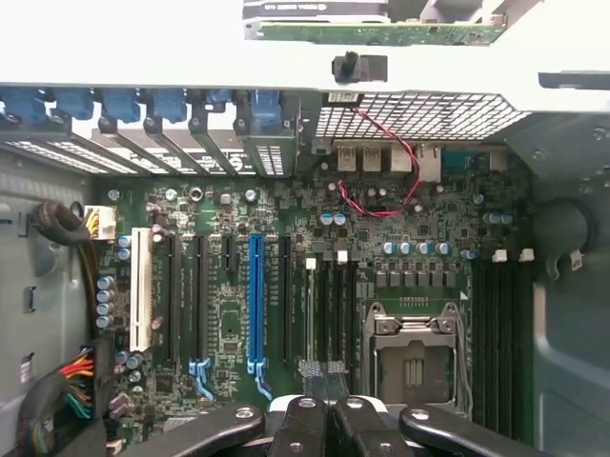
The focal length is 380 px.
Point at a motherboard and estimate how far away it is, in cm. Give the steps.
Position in the image: (240, 283)
Endpoints: (98, 305), (471, 277)
Size in the image = sqrt((471 - 98)^2 + (305 - 277)^2) = 374 px
Real size: about 27.4 cm
Distance from the camera = focal length * real size / size in the image = 380 * 27.4 / 374 = 27.8 cm
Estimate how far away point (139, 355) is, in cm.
27.1
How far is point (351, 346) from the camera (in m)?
0.275
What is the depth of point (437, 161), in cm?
25.4
